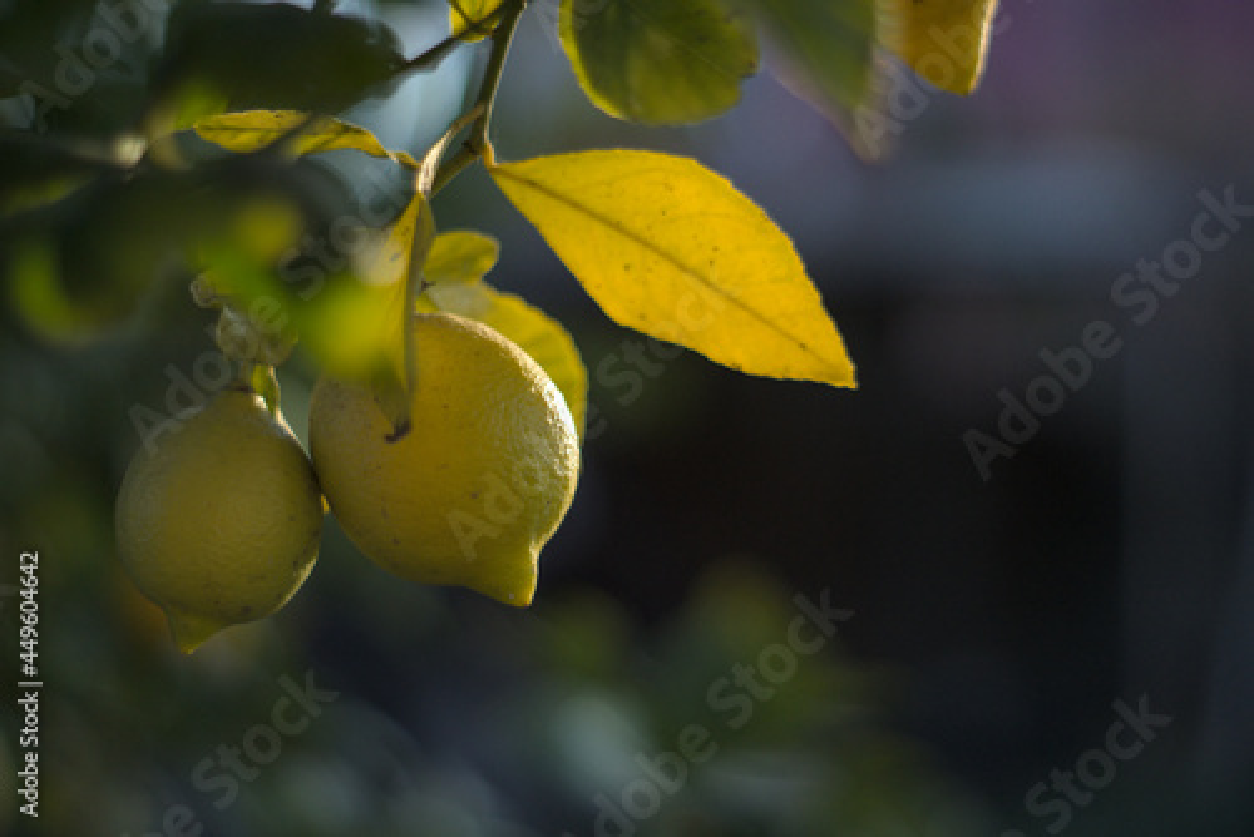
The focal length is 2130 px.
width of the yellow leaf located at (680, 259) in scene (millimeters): 42
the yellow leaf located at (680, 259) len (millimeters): 100
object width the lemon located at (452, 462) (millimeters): 62
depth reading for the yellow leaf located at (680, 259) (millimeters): 530
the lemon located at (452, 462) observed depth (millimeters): 517
